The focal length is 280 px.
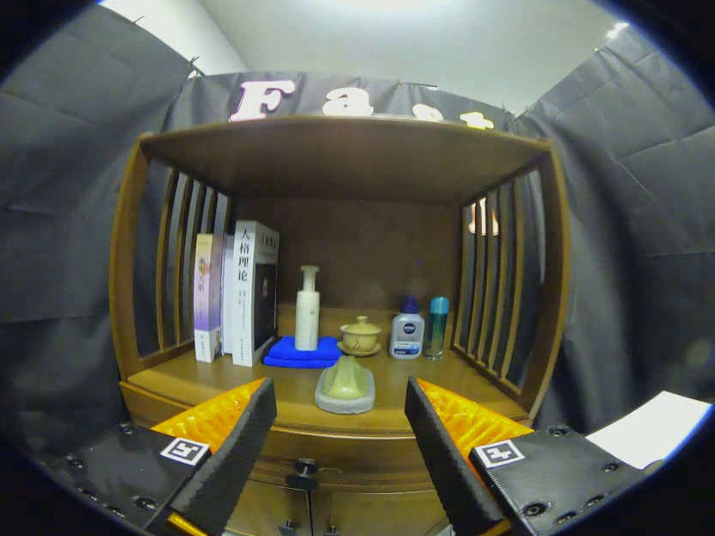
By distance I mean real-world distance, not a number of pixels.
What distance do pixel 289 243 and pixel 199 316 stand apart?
0.285 metres

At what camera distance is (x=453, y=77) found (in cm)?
143.4

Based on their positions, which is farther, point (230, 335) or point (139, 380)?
point (230, 335)

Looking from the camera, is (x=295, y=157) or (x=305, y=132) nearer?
(x=305, y=132)

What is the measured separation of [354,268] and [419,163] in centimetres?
30.3

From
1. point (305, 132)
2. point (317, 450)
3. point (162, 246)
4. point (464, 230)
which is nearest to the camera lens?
point (317, 450)

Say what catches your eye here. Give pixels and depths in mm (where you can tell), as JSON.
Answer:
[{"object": "bench", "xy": [395, 381], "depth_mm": 399}, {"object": "saucer", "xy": [352, 353]}, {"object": "wooden cabinet", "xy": [343, 294], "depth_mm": 604}, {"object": "drawer", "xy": [343, 454], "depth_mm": 243}, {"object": "white pump bottle", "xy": [307, 310], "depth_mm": 495}, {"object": "white lotion bottle", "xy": [407, 329], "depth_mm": 506}]

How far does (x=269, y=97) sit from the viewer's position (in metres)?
1.119

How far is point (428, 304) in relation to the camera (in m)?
0.603

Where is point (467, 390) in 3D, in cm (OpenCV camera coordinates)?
(16.5, 20.7, 36.0)

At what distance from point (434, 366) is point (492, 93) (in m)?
2.069

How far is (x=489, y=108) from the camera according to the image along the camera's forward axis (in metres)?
1.383

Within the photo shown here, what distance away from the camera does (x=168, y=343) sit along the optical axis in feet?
1.221

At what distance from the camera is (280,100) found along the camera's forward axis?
44.70 inches

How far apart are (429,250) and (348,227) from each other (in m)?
0.189

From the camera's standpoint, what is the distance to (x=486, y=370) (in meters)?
0.405

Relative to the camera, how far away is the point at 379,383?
38.9 centimetres

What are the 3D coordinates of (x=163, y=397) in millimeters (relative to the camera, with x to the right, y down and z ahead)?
(-240, 184, 251)
